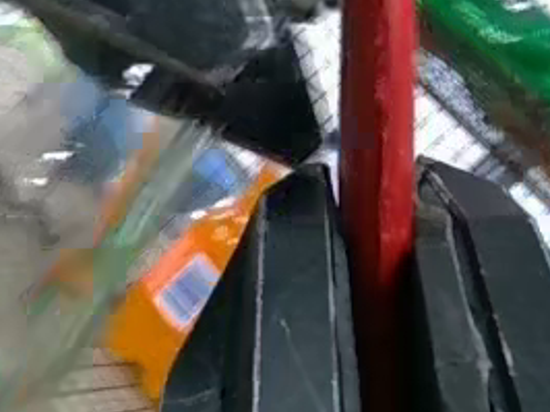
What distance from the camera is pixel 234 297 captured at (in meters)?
0.072

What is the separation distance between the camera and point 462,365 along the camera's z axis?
64 millimetres

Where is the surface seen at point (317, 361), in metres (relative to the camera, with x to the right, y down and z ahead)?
(0.003, 0.012, 0.064)

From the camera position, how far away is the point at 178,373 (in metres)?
0.068

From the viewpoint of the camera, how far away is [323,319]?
68 millimetres

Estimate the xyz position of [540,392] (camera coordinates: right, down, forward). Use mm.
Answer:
(20, 14, 62)

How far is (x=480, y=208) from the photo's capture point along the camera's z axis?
0.079 m

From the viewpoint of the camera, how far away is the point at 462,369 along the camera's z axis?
0.064 meters

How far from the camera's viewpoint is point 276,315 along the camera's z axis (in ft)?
0.221

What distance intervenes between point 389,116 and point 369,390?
0.024m

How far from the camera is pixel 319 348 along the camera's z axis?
0.214 feet

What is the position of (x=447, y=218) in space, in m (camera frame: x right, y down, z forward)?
(0.016, 0.001, 0.078)

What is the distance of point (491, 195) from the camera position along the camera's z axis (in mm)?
81
